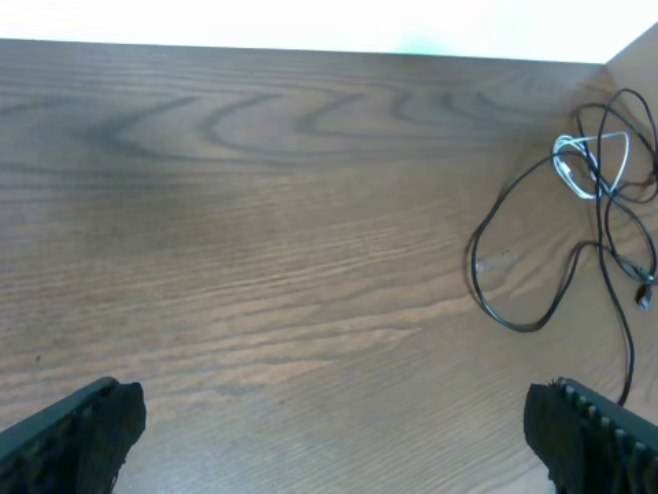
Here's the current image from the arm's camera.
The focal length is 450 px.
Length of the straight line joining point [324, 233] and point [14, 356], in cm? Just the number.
26.8

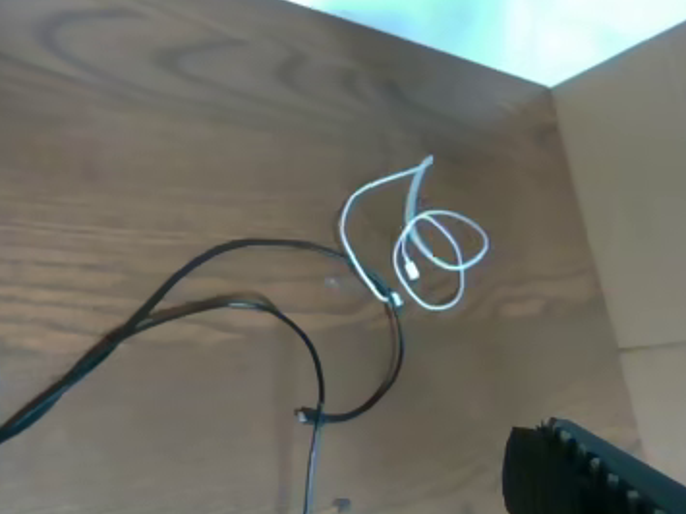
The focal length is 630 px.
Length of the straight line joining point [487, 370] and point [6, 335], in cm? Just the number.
52.1

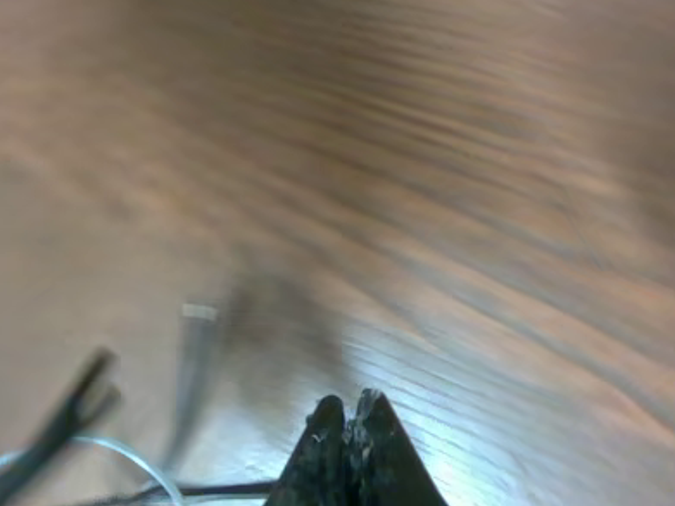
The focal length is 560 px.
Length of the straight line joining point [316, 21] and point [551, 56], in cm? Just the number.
10.4

